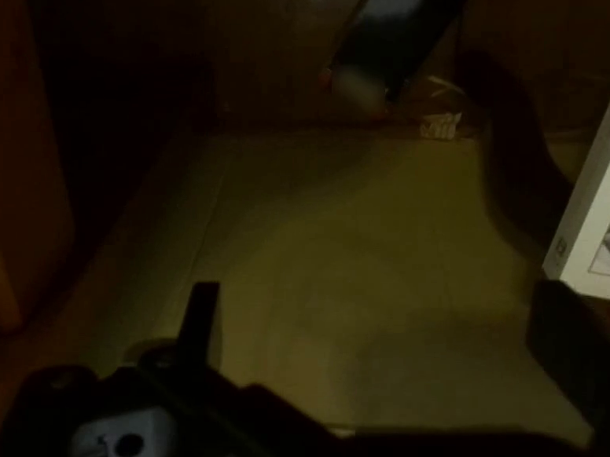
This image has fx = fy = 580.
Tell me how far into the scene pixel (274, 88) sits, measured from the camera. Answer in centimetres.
83.0 centimetres.
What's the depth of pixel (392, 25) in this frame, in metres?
0.762 metres.
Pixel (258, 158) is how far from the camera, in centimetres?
77.8 centimetres.
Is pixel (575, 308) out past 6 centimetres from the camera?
Yes.
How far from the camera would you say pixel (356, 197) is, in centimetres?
69.3 centimetres.
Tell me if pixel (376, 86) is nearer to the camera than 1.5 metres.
Yes.
